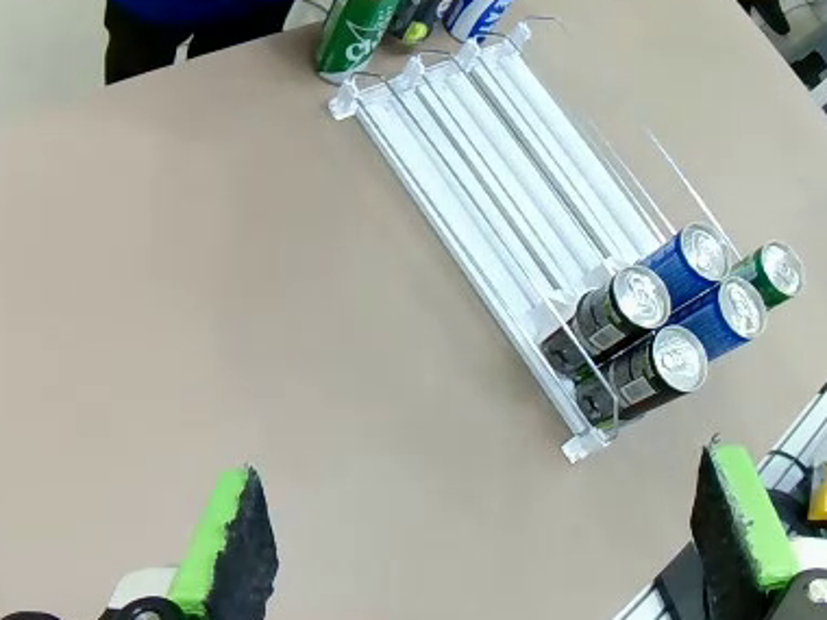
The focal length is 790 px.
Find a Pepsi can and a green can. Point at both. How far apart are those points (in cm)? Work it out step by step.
Pepsi can: at (693, 262), depth ≈ 58.8 cm
Green can: at (775, 268), depth ≈ 62.4 cm
Difference across the image ≈ 8.9 cm
Depth difference = 62.4 - 58.8 = 3.6 cm
Total distance = √(difference across the image² + depth difference²) = √(8.9² + 3.6²) = 9.6 cm
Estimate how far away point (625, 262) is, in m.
0.74
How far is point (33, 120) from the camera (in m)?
0.58
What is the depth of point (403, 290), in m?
0.64
